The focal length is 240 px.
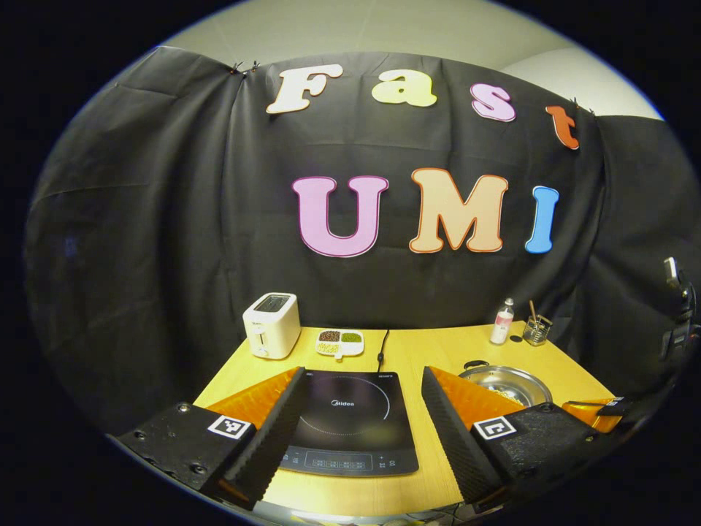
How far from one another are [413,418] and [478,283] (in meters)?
0.598

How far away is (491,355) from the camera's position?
0.621 meters

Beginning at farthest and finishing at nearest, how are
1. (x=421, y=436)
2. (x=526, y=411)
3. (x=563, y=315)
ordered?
(x=563, y=315)
(x=421, y=436)
(x=526, y=411)

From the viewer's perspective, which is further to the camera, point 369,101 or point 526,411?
point 369,101

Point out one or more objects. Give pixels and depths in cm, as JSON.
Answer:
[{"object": "cooktop", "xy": [347, 423], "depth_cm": 35.0}, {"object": "pot", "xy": [504, 383], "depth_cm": 40.7}]

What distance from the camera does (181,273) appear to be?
2.198ft

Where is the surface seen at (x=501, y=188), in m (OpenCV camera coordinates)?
(0.543, -0.314, 0.682)

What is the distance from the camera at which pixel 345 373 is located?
20.24 inches

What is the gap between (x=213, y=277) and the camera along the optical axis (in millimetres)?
767

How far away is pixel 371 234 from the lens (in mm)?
756

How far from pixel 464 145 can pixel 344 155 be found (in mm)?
427

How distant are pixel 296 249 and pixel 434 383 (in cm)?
71.4

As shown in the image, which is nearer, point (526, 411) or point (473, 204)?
point (526, 411)

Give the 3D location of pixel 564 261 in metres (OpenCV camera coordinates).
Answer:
(0.933, -0.018, 0.698)

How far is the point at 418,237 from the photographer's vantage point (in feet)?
2.423

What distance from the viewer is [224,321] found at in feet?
2.609

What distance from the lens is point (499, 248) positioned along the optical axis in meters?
0.728

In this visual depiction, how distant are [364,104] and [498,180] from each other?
0.583m
